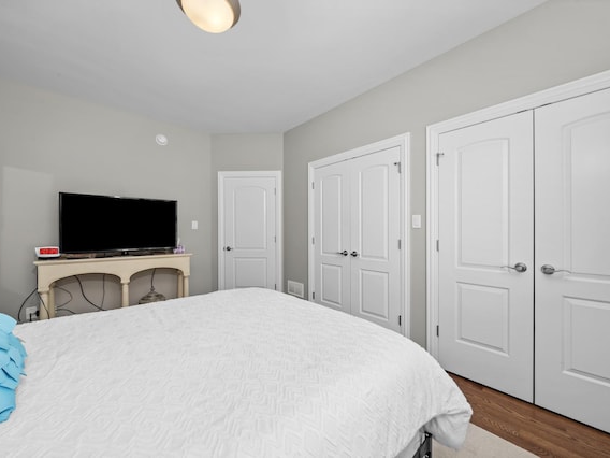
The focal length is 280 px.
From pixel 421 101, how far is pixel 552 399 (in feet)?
7.70

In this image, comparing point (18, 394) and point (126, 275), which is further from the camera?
point (126, 275)

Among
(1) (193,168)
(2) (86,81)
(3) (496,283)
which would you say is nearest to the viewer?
(3) (496,283)

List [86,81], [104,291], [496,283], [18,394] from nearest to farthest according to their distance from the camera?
[18,394] → [496,283] → [86,81] → [104,291]

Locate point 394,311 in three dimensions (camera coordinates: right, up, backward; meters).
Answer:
(0.86, -0.78, -2.68)

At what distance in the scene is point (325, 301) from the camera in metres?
3.46

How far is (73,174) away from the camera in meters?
3.10

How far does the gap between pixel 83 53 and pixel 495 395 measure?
4.08 meters

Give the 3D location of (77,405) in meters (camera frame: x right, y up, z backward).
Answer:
(-0.60, -0.47, -0.77)

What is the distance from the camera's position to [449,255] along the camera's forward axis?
227cm

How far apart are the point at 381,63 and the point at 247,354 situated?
250 centimetres

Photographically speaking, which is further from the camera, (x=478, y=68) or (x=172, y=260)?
(x=172, y=260)

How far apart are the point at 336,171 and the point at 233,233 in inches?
70.1

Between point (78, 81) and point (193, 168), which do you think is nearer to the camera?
point (78, 81)

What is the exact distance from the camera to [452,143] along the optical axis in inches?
88.0

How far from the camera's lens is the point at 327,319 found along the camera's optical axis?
1.41 m

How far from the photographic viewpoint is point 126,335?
1261 millimetres

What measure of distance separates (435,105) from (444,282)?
1464 millimetres

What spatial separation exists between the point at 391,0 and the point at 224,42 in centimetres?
123

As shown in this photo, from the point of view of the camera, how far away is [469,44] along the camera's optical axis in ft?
6.97

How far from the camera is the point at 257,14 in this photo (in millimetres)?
1891

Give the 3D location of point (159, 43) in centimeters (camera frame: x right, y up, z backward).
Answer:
(-112, 143, -221)

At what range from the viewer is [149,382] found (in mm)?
877
